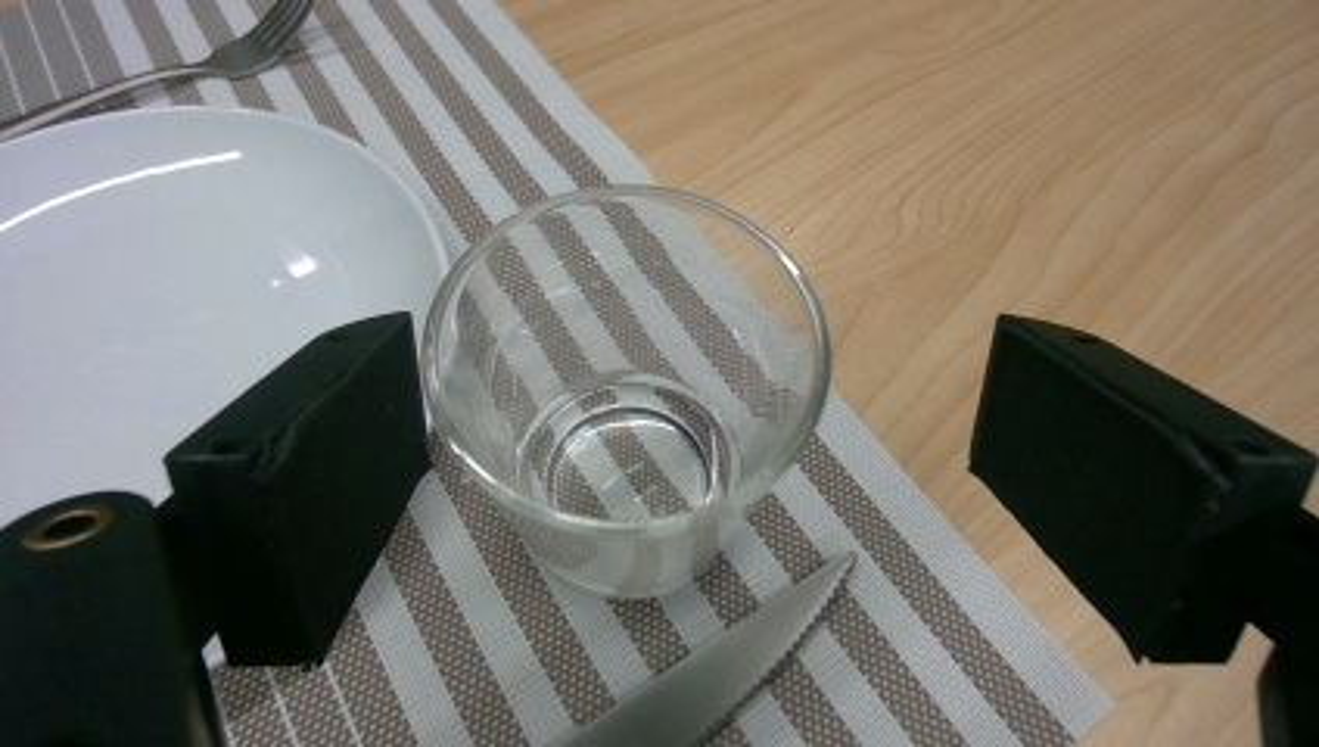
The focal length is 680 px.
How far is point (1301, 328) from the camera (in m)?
0.234
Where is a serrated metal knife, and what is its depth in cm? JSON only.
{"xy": [732, 661], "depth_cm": 17.1}
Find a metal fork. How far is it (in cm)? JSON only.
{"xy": [241, 57], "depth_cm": 27.7}
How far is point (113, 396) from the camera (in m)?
0.205
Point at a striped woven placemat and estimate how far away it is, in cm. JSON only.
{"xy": [916, 608], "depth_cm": 18.4}
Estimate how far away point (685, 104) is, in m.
0.277
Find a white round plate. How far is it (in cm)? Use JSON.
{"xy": [169, 263], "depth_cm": 22.7}
